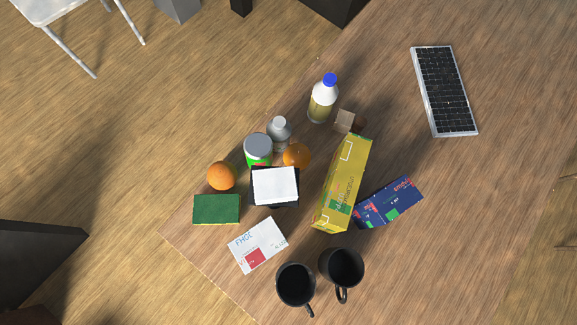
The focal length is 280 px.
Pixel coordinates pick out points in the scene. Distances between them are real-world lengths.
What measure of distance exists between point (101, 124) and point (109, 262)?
0.817 metres

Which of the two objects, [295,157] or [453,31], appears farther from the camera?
[453,31]

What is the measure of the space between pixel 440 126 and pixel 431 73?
0.562ft

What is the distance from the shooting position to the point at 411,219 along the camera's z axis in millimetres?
706

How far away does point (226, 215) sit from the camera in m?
0.652

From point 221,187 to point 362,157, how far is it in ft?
1.086

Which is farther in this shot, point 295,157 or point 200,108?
point 200,108

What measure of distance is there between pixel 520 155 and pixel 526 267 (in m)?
1.239

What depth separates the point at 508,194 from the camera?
74.2 cm

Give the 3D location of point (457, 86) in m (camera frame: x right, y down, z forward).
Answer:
(0.500, -0.224, 0.815)

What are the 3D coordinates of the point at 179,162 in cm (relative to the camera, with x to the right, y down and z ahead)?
(-64.7, 0.2, 164.2)

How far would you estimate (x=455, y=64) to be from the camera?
84.2cm

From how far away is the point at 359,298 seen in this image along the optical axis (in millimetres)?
643

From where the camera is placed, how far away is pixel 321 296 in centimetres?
64.0

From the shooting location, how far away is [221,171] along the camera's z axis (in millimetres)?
645

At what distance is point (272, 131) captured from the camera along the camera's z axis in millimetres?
639

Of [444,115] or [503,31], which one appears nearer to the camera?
[444,115]
